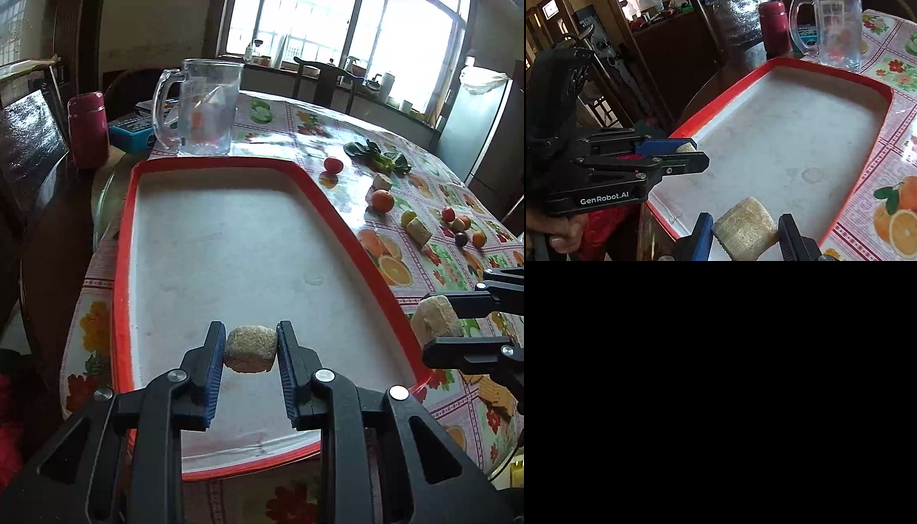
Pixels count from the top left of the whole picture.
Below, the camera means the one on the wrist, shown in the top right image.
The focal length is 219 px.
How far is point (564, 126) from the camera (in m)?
0.113
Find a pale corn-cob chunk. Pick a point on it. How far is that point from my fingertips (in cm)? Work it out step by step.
Where the fingertips would meet: pixel (745, 222), depth ≈ 12.9 cm
Pale corn-cob chunk: pixel (745, 231), depth ≈ 10.8 cm
Ahead = object depth − fingertip depth = 10.8 − 12.9 = -2.1 cm
Right of the fingertips ≈ -0.1 cm
Down from the fingertips ≈ -0.1 cm
Distance = √(ahead² + right² + down²) = √((-2.1)² + (-0.1)² + (-0.1)²) = 2.1 cm
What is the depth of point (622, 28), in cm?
83.4
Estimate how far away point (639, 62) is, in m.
1.005
